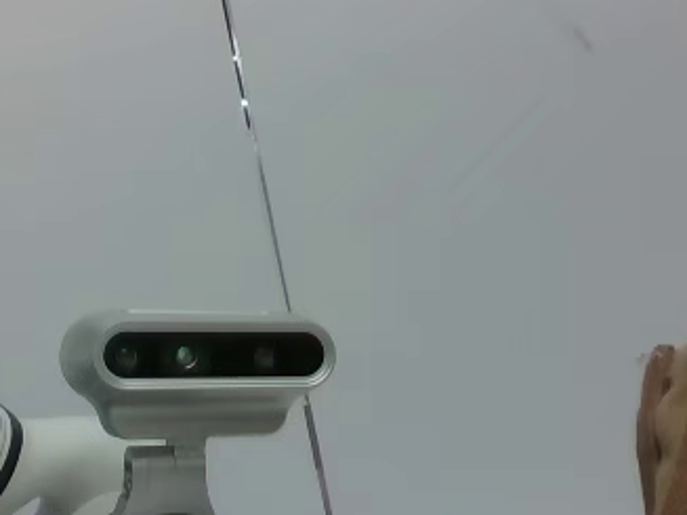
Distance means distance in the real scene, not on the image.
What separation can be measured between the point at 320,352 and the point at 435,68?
17.87 inches

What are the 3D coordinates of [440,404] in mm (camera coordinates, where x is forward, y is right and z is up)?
(869, 66, -101)

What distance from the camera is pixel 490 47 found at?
892 millimetres

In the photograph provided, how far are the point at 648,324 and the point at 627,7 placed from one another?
0.733ft

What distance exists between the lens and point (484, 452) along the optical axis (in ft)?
2.866

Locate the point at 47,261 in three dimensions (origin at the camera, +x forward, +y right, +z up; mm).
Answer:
(823, -192, -3)

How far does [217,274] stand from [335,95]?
146mm

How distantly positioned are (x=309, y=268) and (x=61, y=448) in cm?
32.5

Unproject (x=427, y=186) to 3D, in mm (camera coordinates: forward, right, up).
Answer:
(877, 58, 49)

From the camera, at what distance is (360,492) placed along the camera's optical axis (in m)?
0.853

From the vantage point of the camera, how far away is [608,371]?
89.6 centimetres

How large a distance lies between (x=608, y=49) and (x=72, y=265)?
0.400 metres

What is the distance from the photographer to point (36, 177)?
0.826 meters

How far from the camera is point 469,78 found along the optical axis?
34.95 inches

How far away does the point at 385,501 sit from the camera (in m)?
0.856

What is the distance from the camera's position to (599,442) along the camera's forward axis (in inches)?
35.10

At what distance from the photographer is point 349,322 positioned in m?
0.860

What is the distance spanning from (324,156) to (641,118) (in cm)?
22.9
